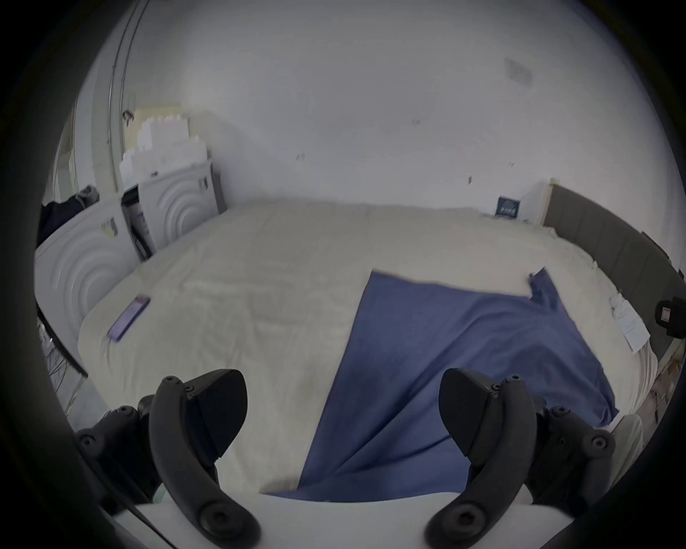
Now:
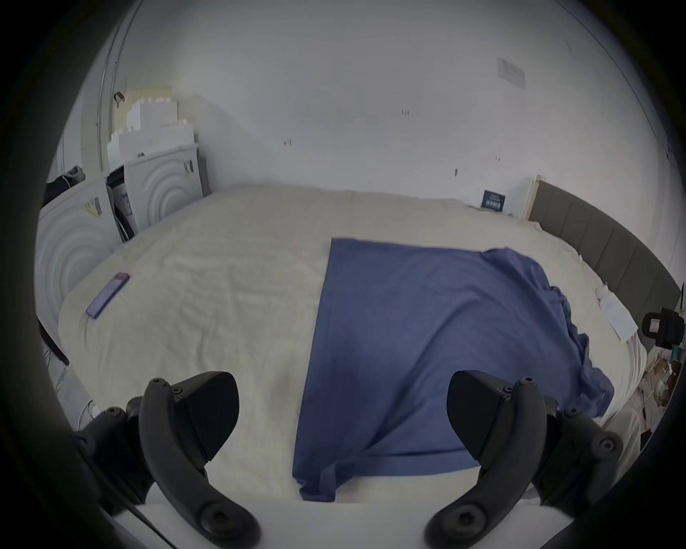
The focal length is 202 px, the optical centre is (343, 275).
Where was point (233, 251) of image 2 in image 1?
[252, 276]
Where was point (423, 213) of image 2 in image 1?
[438, 227]
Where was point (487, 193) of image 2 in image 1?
[501, 200]
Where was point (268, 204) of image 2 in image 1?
[284, 223]
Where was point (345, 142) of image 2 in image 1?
[358, 155]
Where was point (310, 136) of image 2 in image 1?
[322, 150]
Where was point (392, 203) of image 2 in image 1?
[407, 217]
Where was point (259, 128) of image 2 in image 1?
[271, 143]
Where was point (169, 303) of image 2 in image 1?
[192, 331]
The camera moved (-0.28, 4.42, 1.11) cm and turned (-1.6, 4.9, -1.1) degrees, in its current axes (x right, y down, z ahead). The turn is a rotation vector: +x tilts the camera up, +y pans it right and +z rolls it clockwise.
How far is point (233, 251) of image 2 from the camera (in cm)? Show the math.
Same point in image 1: (252, 276)
Lens distortion: too large to triangulate
Depth ~ 44.9 cm
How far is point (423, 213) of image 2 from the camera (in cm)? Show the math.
Same point in image 1: (438, 227)
Lens distortion: too large to triangulate
Depth ~ 74.7 cm
